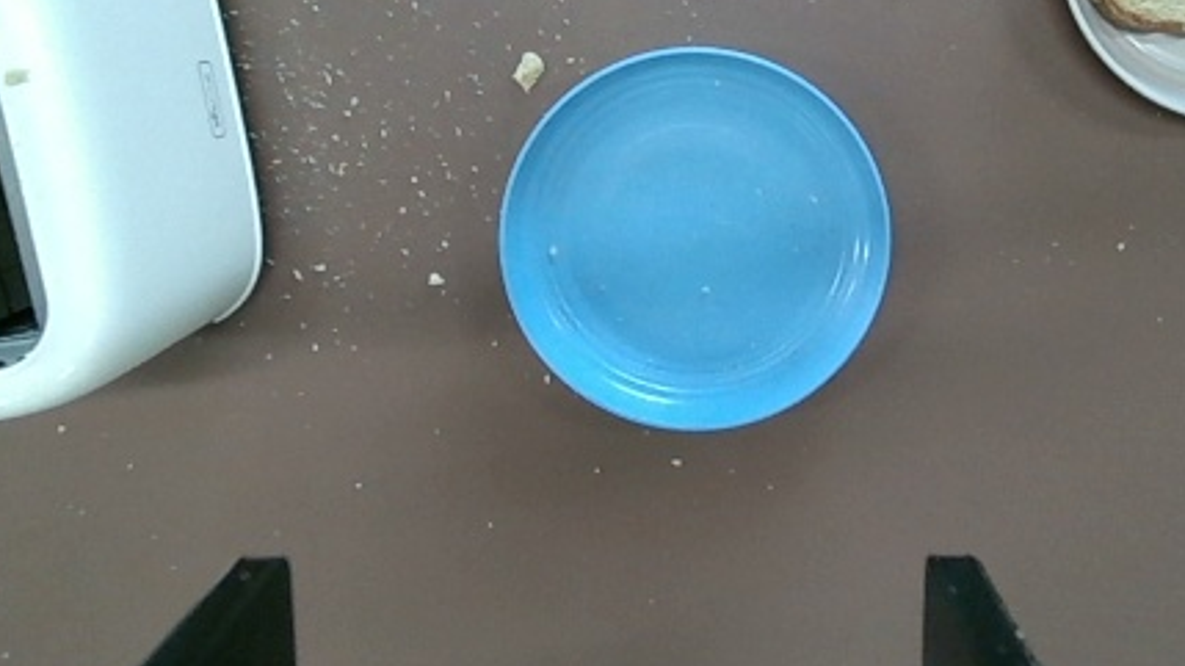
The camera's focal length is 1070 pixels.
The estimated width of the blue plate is 19.9 centimetres.
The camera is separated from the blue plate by 56.0 centimetres.
